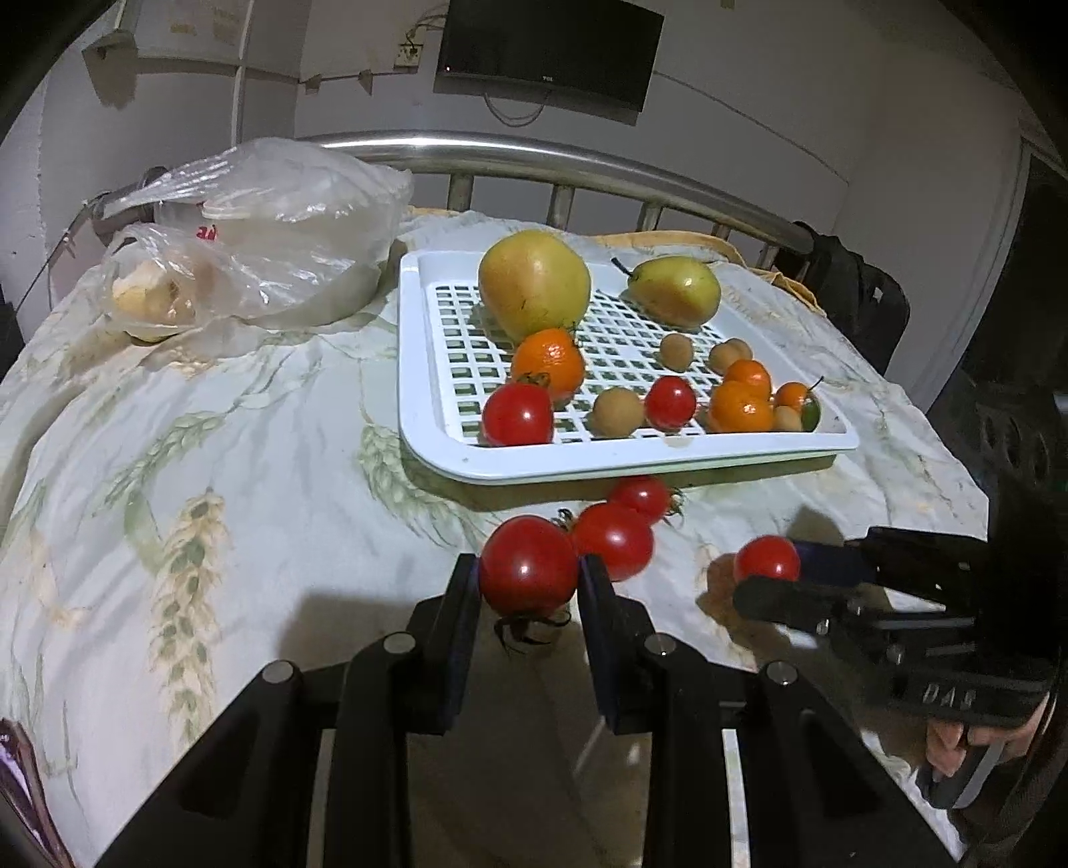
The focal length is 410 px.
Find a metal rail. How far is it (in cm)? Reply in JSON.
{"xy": [534, 157], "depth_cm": 41.5}
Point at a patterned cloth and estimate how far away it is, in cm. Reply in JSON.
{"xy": [200, 468], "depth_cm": 14.8}
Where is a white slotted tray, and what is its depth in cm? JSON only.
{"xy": [427, 374], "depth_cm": 18.0}
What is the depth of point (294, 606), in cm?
12.2
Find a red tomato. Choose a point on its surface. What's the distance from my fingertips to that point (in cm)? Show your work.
Where the fingertips would meet: pixel (526, 568), depth ≈ 13.1 cm
Red tomato: pixel (527, 565), depth ≈ 10.6 cm
Ahead = object depth - fingertip depth = 10.6 - 13.1 = -2.5 cm
Right of the fingertips ≈ 0.0 cm
Down from the fingertips ≈ -0.7 cm
Straight-line distance = √(ahead² + right² + down²) = √((-2.5)² + 0.0² + (-0.7)²) = 2.6 cm
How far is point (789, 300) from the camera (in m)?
0.47
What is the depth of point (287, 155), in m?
0.15
